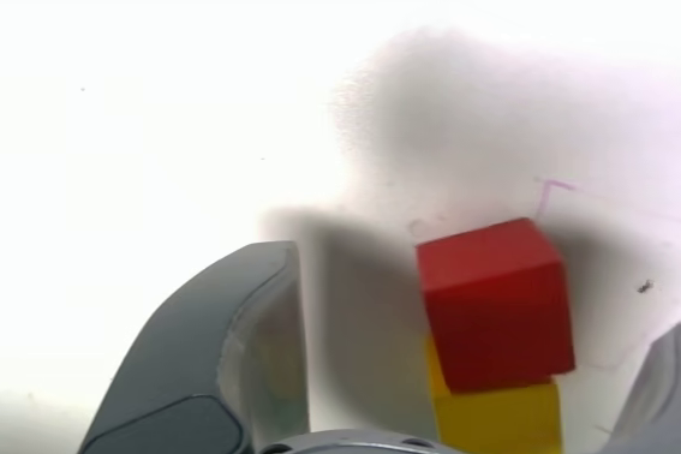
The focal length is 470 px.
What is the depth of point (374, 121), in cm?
16.1
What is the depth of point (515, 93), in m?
0.149
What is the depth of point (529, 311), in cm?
13.5
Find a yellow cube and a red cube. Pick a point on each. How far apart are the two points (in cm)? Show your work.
Yellow cube: at (508, 423), depth ~ 15.0 cm
Red cube: at (493, 281), depth ~ 13.3 cm
Difference in the image plane ~ 4.7 cm
Depth difference = 15.0 - 13.3 = 1.7 cm
Straight-line distance = sqrt(difference in the image plane**2 + depth difference**2) = sqrt(4.7**2 + 1.7**2) = 5.0 cm
